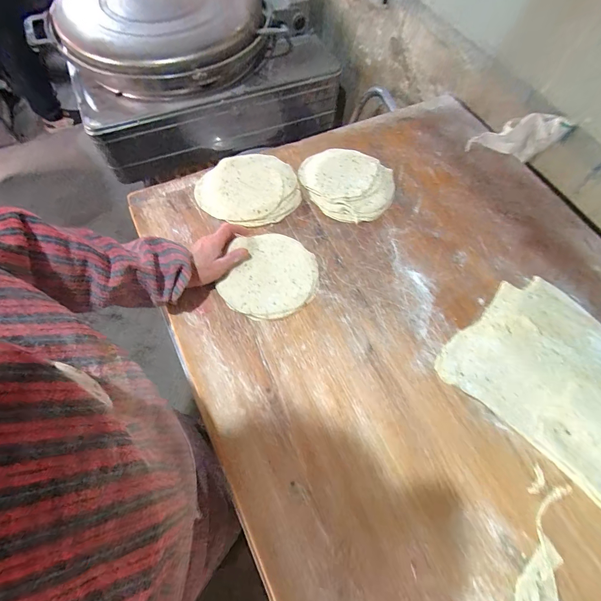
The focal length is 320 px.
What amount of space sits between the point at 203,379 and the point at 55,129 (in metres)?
2.48

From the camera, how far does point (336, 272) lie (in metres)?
0.57

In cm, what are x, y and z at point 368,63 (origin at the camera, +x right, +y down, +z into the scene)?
(22.4, -77.3, 105.4)

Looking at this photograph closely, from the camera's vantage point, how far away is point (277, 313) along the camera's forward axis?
518 mm

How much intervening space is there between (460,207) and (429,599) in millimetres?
630

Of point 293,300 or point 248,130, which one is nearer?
point 293,300

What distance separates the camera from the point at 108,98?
1036 millimetres

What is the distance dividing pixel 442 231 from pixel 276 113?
2.631 ft

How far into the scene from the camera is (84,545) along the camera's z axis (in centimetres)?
16.1

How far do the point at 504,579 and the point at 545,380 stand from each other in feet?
0.88

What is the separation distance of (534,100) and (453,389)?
0.64m

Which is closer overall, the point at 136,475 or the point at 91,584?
the point at 91,584

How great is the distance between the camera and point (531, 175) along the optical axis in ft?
2.24

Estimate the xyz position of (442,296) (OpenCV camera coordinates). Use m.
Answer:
(0.248, -0.006, 0.551)

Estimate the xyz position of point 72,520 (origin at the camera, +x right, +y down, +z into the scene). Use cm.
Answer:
(-11.6, 11.3, 16.1)

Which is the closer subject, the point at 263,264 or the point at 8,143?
the point at 263,264

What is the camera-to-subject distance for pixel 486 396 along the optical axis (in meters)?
0.48

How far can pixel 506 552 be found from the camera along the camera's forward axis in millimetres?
401

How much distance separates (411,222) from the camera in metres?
0.63

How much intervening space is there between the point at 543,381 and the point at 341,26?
133.0cm

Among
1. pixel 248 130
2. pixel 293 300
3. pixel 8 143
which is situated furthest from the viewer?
pixel 8 143

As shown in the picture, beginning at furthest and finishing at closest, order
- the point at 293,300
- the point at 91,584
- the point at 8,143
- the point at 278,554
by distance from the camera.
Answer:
the point at 8,143
the point at 293,300
the point at 278,554
the point at 91,584

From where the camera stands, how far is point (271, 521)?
0.40m
